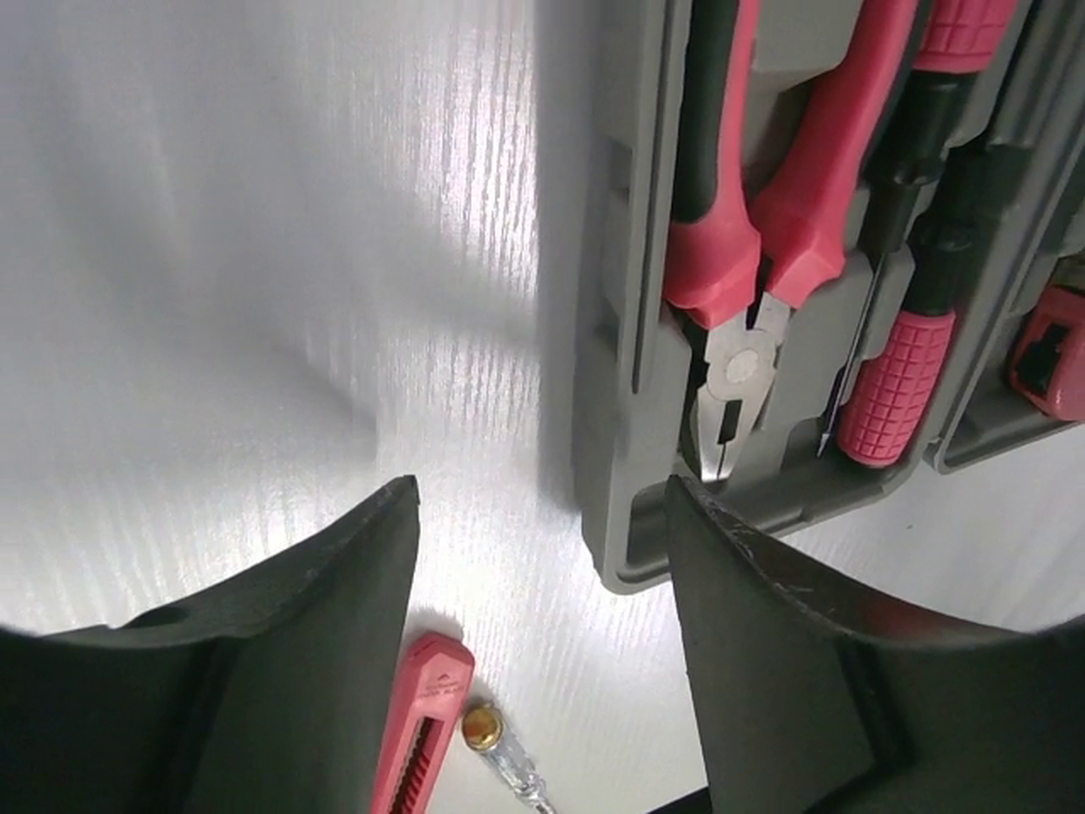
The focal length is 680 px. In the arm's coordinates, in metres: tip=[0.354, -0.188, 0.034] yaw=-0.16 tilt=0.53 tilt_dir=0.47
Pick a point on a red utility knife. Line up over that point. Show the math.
Red utility knife: at (417, 731)
Where the gripper would land: (494, 443)
Gap right in the picture ≈ -0.031 m
Gap up in the picture ≈ -0.098 m
Picture right, in the arm's axes = (cos(yaw), sin(yaw)) = (cos(-0.16), sin(-0.16)) = (0.987, -0.159)
Picture up, in the arm's axes = (-sin(yaw), cos(yaw)) = (0.159, 0.987)
Move = gap right · picture right + gap up · picture up = -0.031 · (0.987, -0.159) + (-0.098) · (0.159, 0.987) = (-0.046, -0.092) m
Target = tip + move = (0.354, -0.188) + (-0.046, -0.092) = (0.308, -0.280) m
Length of the move = √((-0.046)² + (-0.092)²) = 0.103 m
Lined up before the move (within 0.02 m)? 0.103 ≥ 0.02, so no
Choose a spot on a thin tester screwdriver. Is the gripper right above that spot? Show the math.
Thin tester screwdriver: at (504, 757)
Where the gripper would land: (494, 443)
Gap right in the picture ≈ -0.001 m
Gap up in the picture ≈ -0.142 m
Picture right, in the arm's axes = (cos(yaw), sin(yaw)) = (cos(-0.16), sin(-0.16)) = (0.987, -0.159)
Picture up, in the arm's axes = (-sin(yaw), cos(yaw)) = (0.159, 0.987)
Move = gap right · picture right + gap up · picture up = -0.001 · (0.987, -0.159) + (-0.142) · (0.159, 0.987) = (-0.024, -0.140) m
Target = tip + move = (0.354, -0.188) + (-0.024, -0.140) = (0.330, -0.328) m
Length of the move = √((-0.024)² + (-0.140)²) = 0.142 m
Lined up (within 0.02 m)? 0.142 ≥ 0.02, so no
